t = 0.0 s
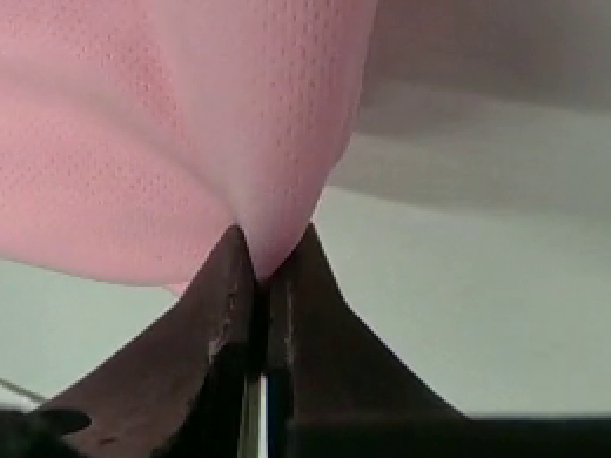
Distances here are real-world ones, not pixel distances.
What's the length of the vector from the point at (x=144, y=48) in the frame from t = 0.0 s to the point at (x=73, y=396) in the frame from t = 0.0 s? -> 7 centimetres
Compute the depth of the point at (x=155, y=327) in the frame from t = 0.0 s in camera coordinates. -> 10 centimetres
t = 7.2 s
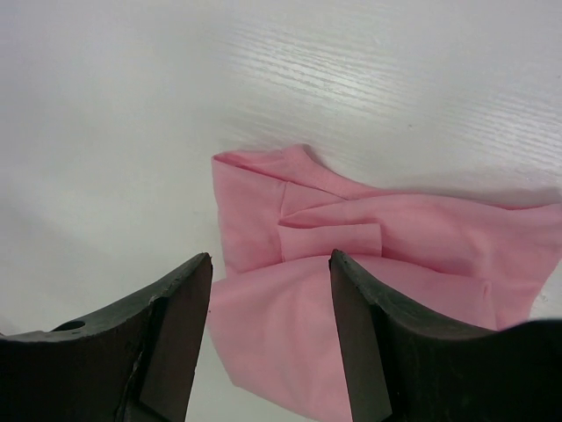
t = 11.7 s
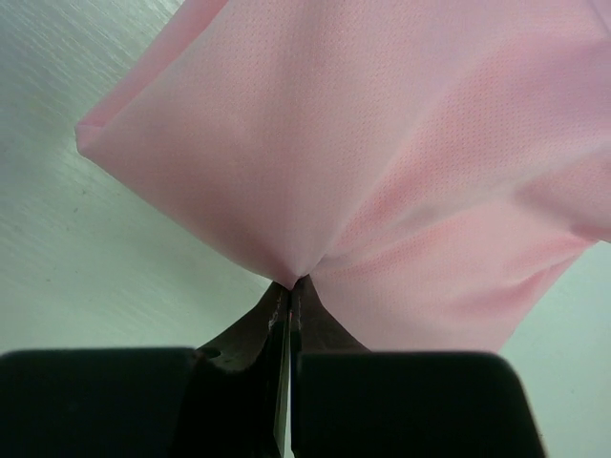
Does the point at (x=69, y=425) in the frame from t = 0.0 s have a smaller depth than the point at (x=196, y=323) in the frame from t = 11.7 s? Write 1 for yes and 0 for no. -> 1
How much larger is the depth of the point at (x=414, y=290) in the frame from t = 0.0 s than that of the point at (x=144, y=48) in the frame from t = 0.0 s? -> 7 centimetres
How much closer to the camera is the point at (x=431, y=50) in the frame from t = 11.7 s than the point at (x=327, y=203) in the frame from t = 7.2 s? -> 11 centimetres
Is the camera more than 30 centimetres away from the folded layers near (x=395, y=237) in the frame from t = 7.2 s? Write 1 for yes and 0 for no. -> 0
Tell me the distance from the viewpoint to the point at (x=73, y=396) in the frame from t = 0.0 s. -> 8 centimetres
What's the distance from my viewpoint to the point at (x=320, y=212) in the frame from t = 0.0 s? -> 20 centimetres
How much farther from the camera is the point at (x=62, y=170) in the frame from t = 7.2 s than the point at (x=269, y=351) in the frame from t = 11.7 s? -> 26 centimetres
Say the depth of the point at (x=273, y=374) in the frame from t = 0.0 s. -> 9 centimetres
